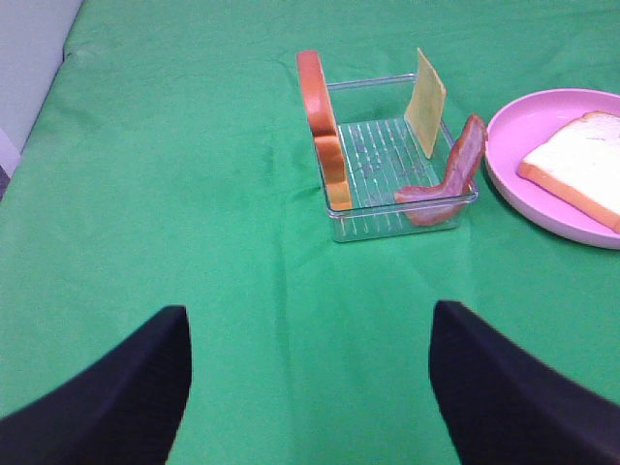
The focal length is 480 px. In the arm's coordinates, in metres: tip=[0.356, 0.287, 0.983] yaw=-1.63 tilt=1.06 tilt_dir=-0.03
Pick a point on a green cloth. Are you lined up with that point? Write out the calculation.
Green cloth: at (165, 188)
Where the gripper would land, going straight down: below the picture
Offset right in the picture ≈ -0.157 m
Offset up in the picture ≈ 0.286 m
Picture right, in the arm's axes = (cos(yaw), sin(yaw)) = (cos(-1.63), sin(-1.63)) = (-0.059, -0.998)
Picture up, in the arm's axes = (-sin(yaw), cos(yaw)) = (0.998, -0.059)
Move = offset right × picture right + offset up × picture up = -0.157 × (-0.059, -0.998) + 0.286 × (0.998, -0.059) = (0.295, 0.140) m
Target = tip + move = (0.356, 0.287) + (0.295, 0.140) = (0.651, 0.427) m
Distance to move = √(0.295² + 0.140²) = 0.327 m
Lined up (within 0.02 m)? 0.327 ≥ 0.02, so no
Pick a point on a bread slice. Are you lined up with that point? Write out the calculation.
Bread slice: at (575, 165)
Where the gripper would land, going straight down: below the picture
Offset right in the picture ≈ 0.247 m
Offset up in the picture ≈ 0.271 m
Picture right, in the arm's axes = (cos(yaw), sin(yaw)) = (cos(-1.63), sin(-1.63)) = (-0.059, -0.998)
Picture up, in the arm's axes = (-sin(yaw), cos(yaw)) = (0.998, -0.059)
Move = offset right × picture right + offset up × picture up = 0.247 × (-0.059, -0.998) + 0.271 × (0.998, -0.059) = (0.256, -0.262) m
Target = tip + move = (0.356, 0.287) + (0.256, -0.262) = (0.612, 0.025) m
Distance to move = √(0.256² + (-0.262)²) = 0.366 m
Lined up (within 0.02 m)? 0.366 ≥ 0.02, so no
